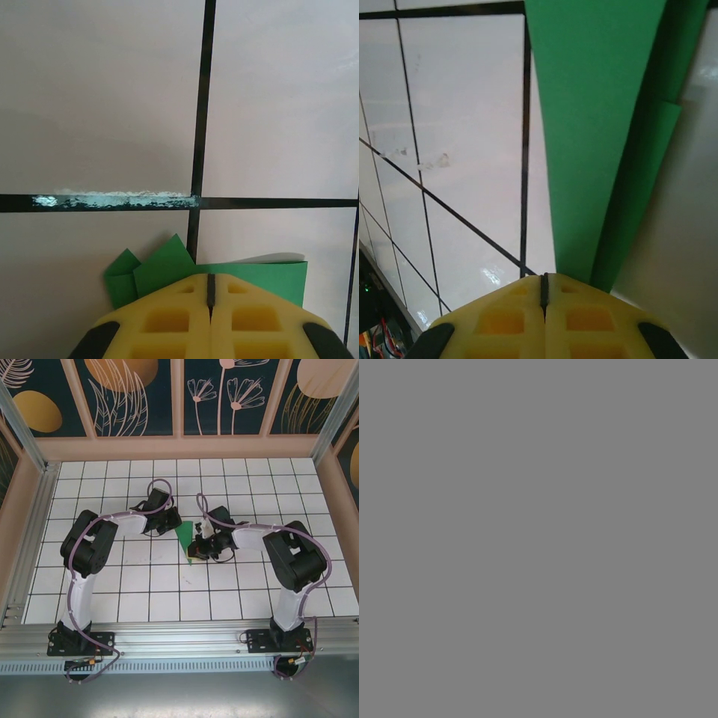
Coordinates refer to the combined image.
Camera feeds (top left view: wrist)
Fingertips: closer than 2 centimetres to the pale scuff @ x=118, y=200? No
